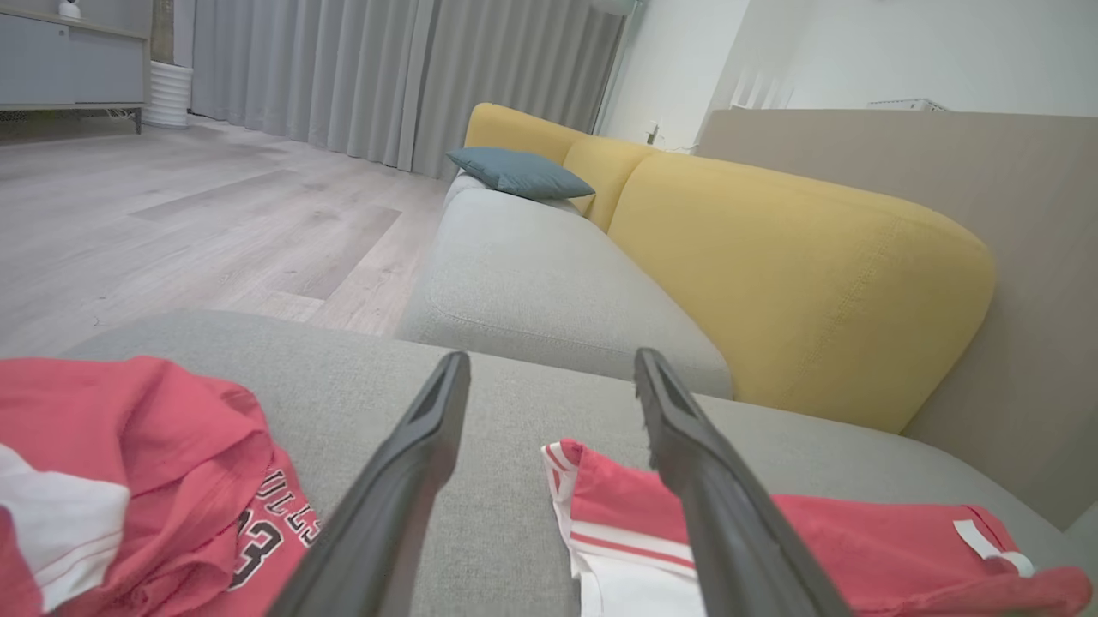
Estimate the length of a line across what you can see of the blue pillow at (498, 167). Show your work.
Physical span ≈ 64.9 cm
Endpoints: (447, 154), (594, 192)
Span in pixels = √((594 - 447)² + (192 - 154)²) = 152 px
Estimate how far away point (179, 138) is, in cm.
229.7
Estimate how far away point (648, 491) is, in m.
0.253
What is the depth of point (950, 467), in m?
0.547
